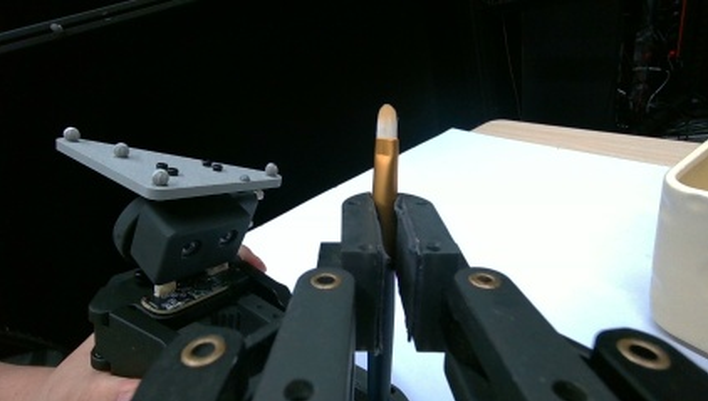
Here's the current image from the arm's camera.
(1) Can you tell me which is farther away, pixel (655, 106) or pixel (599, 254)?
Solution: Pixel (655, 106).
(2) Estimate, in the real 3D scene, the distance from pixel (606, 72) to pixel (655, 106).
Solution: About 47.8 cm.
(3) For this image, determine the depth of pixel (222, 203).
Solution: About 15.3 cm.
